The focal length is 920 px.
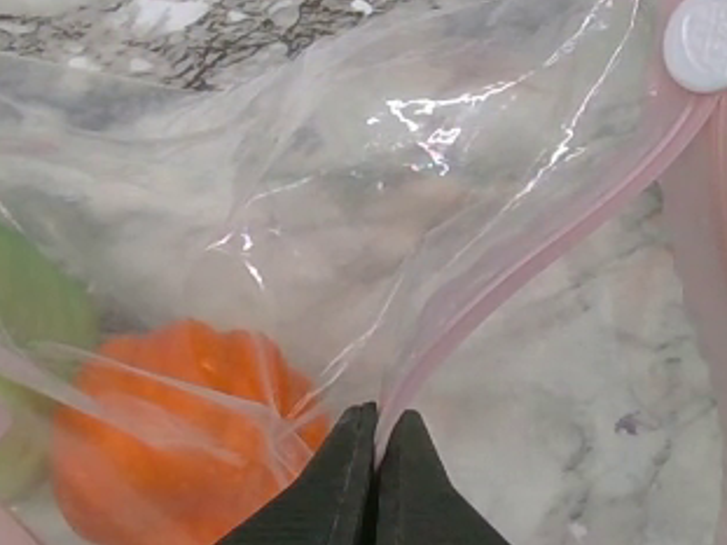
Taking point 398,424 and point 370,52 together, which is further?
point 370,52

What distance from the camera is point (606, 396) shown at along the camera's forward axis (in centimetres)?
35.7

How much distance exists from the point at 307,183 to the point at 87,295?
0.09 meters

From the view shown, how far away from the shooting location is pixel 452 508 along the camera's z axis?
3.86 inches

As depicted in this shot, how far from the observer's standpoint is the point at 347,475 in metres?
0.11

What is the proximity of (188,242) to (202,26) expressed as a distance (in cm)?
8.6

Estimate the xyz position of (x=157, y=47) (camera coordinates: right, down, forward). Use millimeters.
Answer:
(-79, -86, 363)

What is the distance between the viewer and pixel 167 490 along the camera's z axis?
9.93 inches

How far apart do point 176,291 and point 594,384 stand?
165mm

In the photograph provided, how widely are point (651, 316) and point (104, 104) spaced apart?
0.23 m

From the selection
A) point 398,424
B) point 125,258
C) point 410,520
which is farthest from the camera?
point 125,258

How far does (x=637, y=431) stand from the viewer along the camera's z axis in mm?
356

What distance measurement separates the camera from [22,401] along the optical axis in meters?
0.27

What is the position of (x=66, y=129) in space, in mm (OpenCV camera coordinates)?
(-112, -54, 357)

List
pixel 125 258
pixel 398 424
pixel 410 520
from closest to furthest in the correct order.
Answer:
pixel 410 520 → pixel 398 424 → pixel 125 258

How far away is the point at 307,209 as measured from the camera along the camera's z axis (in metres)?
0.35

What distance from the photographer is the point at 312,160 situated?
35.8cm

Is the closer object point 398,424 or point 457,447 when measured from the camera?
point 398,424

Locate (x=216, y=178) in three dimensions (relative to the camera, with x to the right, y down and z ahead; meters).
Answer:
(-0.055, -0.035, 0.354)

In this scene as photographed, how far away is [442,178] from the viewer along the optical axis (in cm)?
36.0

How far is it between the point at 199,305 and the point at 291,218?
0.156ft

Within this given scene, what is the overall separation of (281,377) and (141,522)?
0.06 metres

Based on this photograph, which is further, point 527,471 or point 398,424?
point 527,471
